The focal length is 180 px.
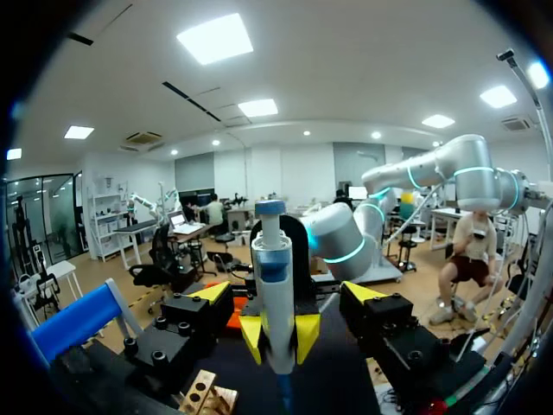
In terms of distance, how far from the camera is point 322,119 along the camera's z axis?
3465 millimetres

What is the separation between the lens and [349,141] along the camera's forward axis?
4956 millimetres

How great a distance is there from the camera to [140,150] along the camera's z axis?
3.469 meters

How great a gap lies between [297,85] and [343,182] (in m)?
3.503

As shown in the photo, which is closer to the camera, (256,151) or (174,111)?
(174,111)

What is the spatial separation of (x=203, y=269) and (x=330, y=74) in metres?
3.233

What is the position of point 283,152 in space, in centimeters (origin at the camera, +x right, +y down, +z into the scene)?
(-4.6, -183.5, 507.3)

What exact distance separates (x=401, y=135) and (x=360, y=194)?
6.822ft

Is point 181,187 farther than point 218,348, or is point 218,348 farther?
point 181,187

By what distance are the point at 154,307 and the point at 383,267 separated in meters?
2.927

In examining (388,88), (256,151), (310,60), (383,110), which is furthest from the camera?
(256,151)

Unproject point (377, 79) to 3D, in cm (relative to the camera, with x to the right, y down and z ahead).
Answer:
(121.5, -181.9, 169.5)

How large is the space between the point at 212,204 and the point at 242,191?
1.184 m

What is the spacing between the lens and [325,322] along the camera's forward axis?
51.7 centimetres

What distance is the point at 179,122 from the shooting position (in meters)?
2.741

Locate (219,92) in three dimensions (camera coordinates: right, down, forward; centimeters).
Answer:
(-93.4, -176.0, 206.3)

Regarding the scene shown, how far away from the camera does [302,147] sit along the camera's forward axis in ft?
16.560

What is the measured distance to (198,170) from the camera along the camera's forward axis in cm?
522.0

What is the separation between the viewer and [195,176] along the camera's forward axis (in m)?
5.246

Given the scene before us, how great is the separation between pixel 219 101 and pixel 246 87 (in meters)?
0.570

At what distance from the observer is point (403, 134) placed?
3.651 meters

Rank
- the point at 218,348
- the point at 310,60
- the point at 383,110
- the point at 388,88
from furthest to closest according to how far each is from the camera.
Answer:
the point at 383,110
the point at 388,88
the point at 310,60
the point at 218,348

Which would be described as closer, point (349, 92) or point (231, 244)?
point (349, 92)
